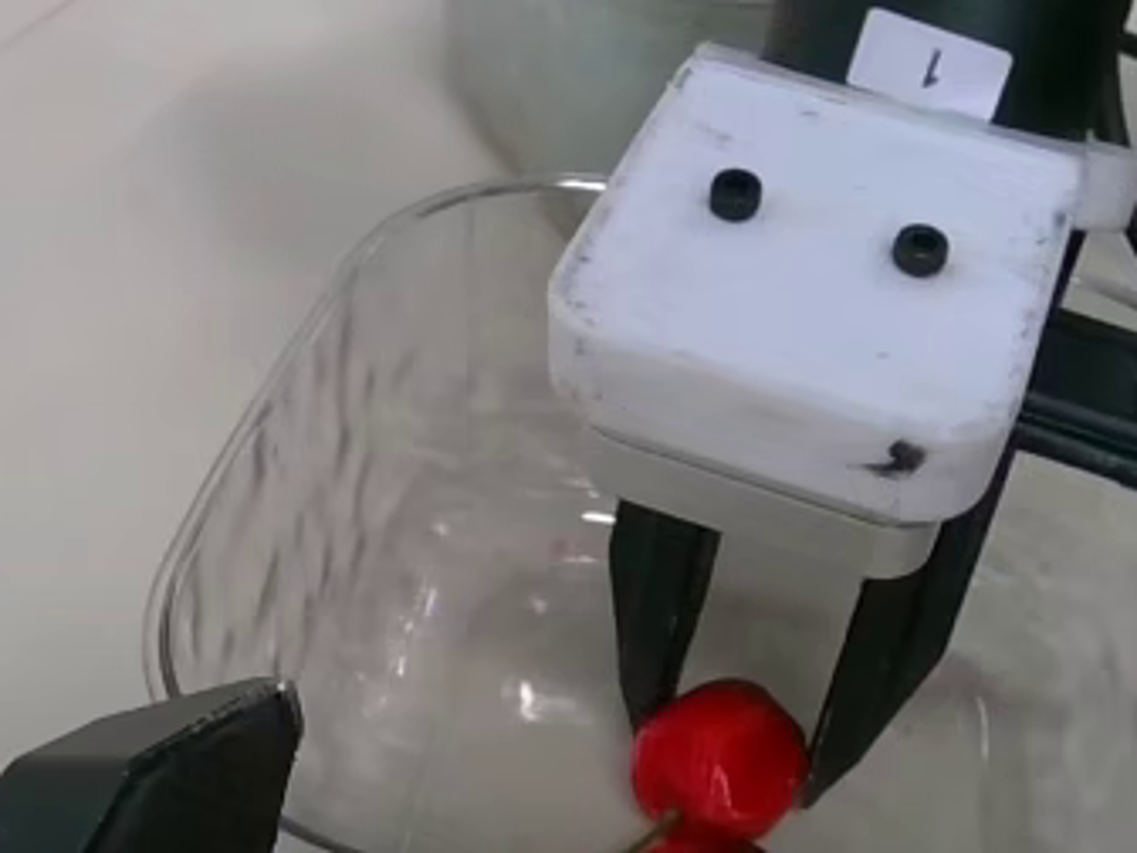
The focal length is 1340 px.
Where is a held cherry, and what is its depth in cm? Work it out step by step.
Position in the image: (719, 749)
Edge pixels: (638, 737), (803, 774)
Size in pixels = √((803 − 638)² + (774 − 737)²) = 169 px
Actual size ≈ 2.8 cm
Depth = focal length × actual size / size in pixels = 1340 × 2.8 / 169 = 22.2 cm
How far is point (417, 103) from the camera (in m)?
0.401
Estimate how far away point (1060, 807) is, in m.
0.252
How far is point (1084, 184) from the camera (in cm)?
14.0
